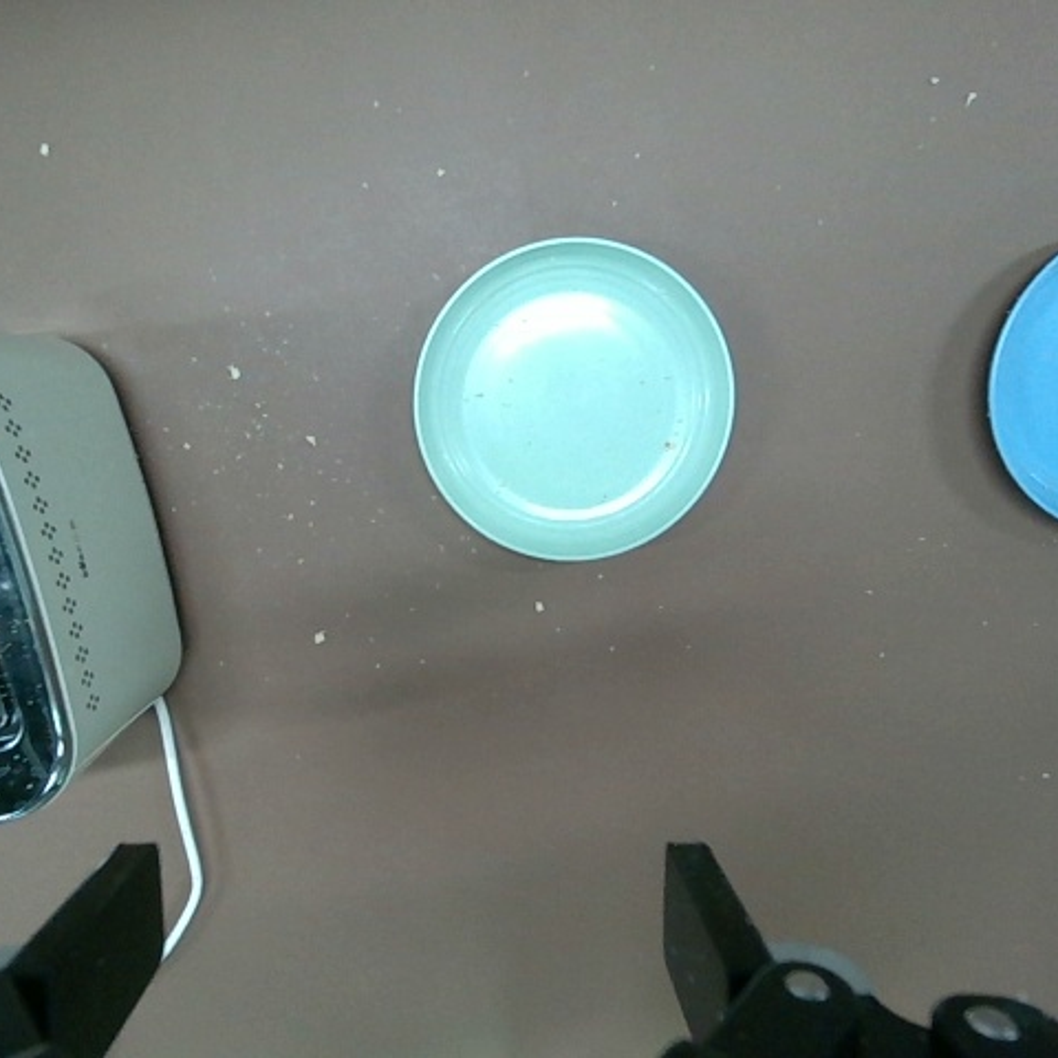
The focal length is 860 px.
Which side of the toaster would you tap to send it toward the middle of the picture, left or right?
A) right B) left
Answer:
B) left
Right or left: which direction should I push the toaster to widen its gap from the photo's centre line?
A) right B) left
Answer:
B) left
